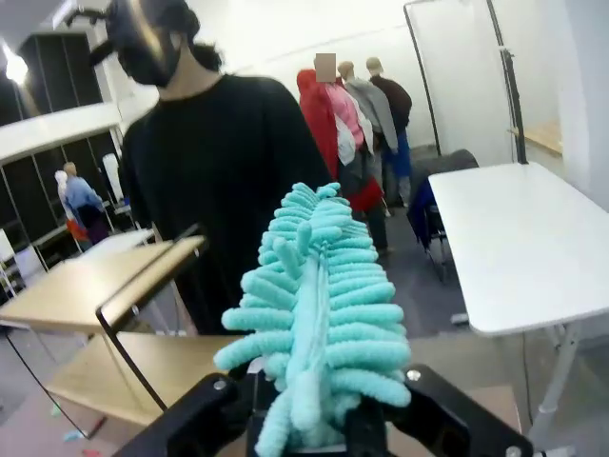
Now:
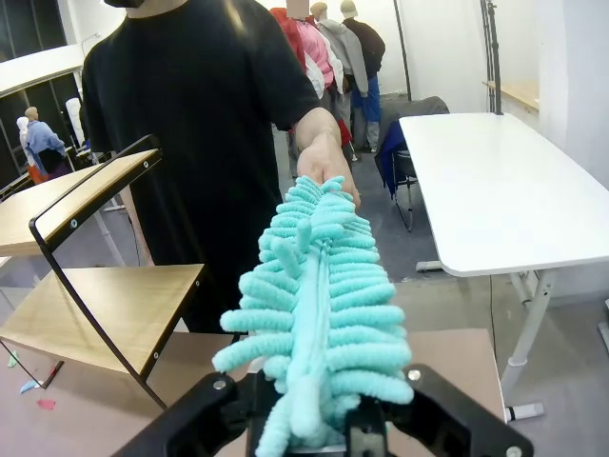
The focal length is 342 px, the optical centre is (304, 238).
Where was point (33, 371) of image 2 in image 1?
[77, 421]
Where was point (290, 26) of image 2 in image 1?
[319, 89]
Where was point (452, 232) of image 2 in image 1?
[478, 294]
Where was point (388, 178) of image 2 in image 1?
[421, 232]
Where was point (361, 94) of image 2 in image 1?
[391, 151]
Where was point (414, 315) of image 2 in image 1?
[447, 368]
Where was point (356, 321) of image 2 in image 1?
moved
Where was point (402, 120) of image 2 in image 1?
[431, 177]
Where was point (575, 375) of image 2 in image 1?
[608, 416]
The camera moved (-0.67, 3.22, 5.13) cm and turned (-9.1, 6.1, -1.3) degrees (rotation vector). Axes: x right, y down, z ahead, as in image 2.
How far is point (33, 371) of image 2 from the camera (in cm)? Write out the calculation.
Match in image 1: (77, 421)
Lens distortion: too large to triangulate
Depth ≈ 54.9 cm
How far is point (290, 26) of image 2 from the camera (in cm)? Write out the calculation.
Match in image 1: (319, 89)
Lens distortion: too large to triangulate
Depth ≈ 192.4 cm
